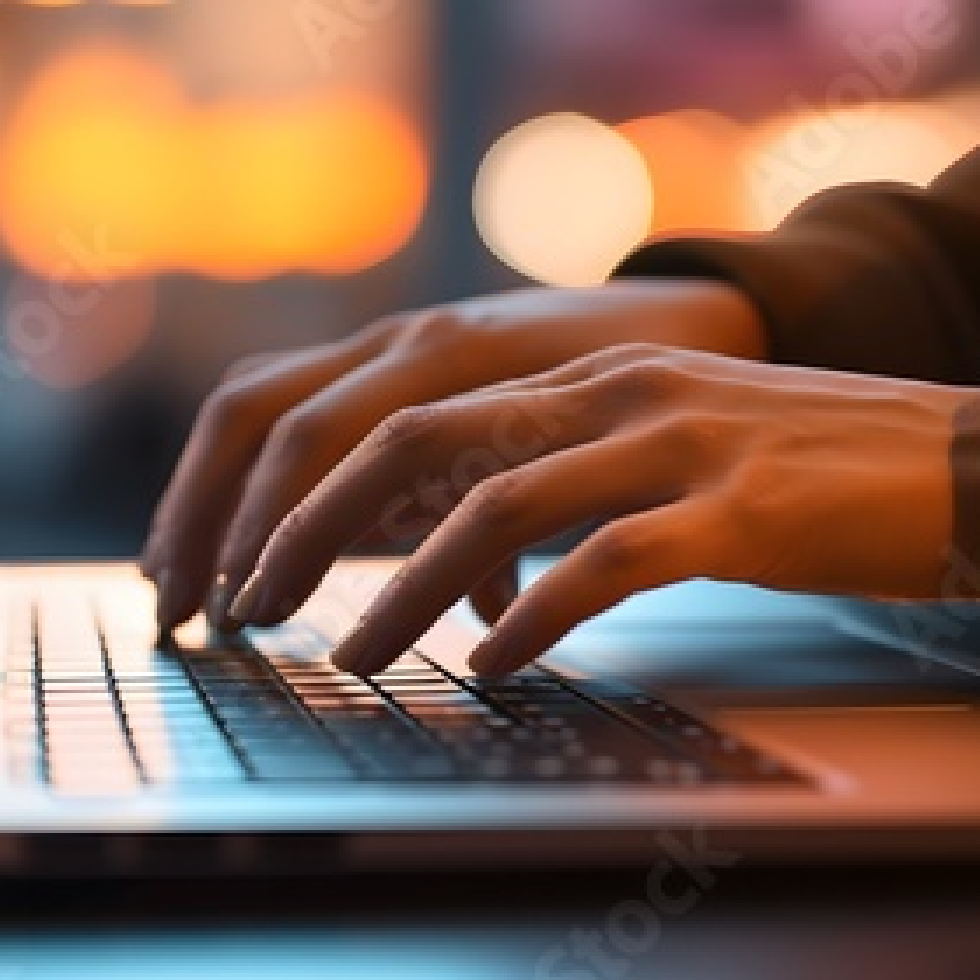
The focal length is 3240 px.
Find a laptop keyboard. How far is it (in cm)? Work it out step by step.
Pixel: (323, 715)
Opposite edges: (1, 694), (799, 778)
Apparent span = sqrt((799 - 1)^2 + (778 - 694)^2) = 802 px
Real span: about 20.0 cm
Distance from the camera = focal length * real span / apparent span = 3240 * 20.0 / 802 = 80.8 cm
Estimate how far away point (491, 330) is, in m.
1.178
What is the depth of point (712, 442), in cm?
91.7
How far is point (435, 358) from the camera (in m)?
1.146
